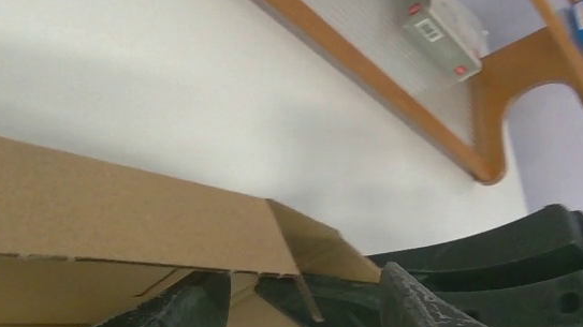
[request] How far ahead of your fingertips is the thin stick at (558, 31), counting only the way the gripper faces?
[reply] 30.6 centimetres.
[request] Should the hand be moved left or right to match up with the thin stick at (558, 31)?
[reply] Right.
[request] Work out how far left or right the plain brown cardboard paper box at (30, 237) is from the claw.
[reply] Left: 4.7 centimetres.
